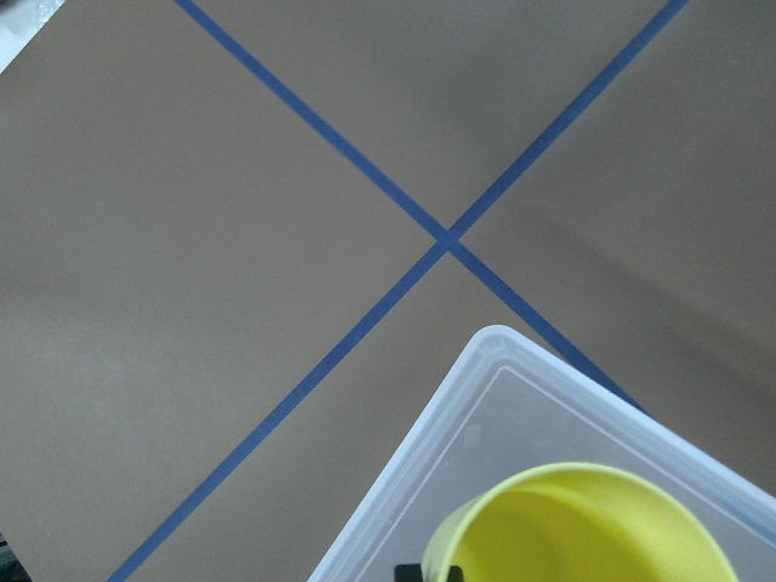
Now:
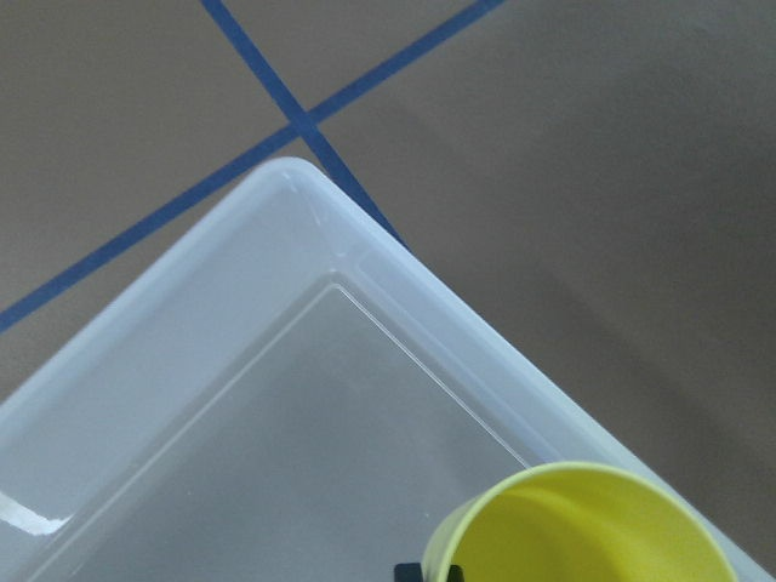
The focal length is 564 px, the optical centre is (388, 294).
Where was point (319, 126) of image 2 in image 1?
[461, 240]
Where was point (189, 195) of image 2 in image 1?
[374, 313]
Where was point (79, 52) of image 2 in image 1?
[261, 212]
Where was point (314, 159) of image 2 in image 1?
[463, 267]
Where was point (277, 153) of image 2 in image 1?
[433, 267]
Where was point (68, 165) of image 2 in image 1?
[277, 304]
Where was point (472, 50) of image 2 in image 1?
[571, 152]
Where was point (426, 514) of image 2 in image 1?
hidden
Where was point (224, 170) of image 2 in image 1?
[396, 288]
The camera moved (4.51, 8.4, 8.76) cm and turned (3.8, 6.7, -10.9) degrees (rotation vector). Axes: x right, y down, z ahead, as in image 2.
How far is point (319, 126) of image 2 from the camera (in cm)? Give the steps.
In image 1: (461, 240)
Lens distortion: small
Without the rotation = (461, 240) rotated by (-3.8, -6.7, 10.9) degrees = (400, 286)
Parallax in y = 286 − 126 = 160 px
Pixels from centre = 286 − 294 = -8 px
Depth = (focal length × move down − pixels from centre × move ahead) / parallax = (564 × 8.4 − (-8) × 8.76) / 160 = (4737.6 − (-70.08)) / 160 = 4807.68 / 160 = 30.0 cm
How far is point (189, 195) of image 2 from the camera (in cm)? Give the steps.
In image 1: (374, 313)
Lens distortion: small
Without the rotation = (374, 313) rotated by (-3.8, -6.7, 10.9) degrees = (301, 341)
Parallax in y = 341 − 195 = 146 px
Pixels from centre = 341 − 294 = 47 px
Depth = (focal length × move down − pixels from centre × move ahead) / parallax = (564 × 8.4 − 47 × 8.76) / 146 = (4737.6 − 411.72) / 146 = 4325.88 / 146 = 29.6 cm
